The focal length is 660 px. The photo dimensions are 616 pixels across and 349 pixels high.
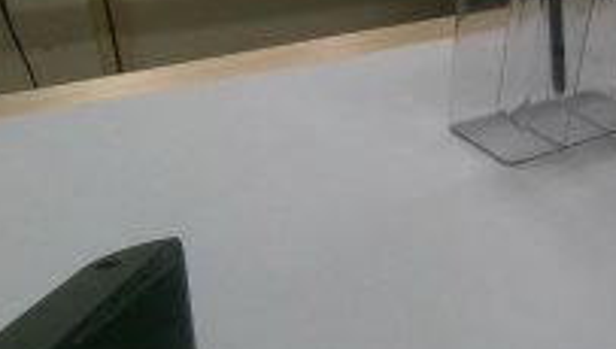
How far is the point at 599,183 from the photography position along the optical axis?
33.0 centimetres

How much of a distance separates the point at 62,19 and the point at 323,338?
134.8 centimetres

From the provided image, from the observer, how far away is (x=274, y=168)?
0.356m

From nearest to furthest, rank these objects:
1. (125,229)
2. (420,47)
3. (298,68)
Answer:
(125,229) < (298,68) < (420,47)

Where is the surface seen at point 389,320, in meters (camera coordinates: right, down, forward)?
(0.032, 0.056, 0.249)

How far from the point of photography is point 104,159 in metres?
0.369

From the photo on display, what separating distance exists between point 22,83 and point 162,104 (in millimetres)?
1136

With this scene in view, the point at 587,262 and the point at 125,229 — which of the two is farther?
the point at 125,229

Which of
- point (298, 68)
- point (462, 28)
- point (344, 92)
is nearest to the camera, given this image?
point (462, 28)

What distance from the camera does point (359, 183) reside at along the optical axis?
33.9 centimetres

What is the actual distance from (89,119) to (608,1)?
29.6 cm

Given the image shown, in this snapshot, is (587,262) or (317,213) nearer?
(587,262)

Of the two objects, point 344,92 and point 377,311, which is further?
point 344,92

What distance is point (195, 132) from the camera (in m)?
0.396

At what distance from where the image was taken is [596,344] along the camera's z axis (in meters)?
0.230

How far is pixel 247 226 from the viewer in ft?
1.017

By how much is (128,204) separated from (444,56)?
26.9 cm

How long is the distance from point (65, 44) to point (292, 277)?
4.322 feet

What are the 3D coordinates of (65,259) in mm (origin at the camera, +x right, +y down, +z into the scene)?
(-99, 36, 293)

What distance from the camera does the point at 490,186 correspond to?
332mm

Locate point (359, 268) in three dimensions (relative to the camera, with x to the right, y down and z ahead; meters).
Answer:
(0.022, 0.040, 0.277)

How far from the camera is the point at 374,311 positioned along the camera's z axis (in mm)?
254

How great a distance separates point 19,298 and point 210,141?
0.469ft
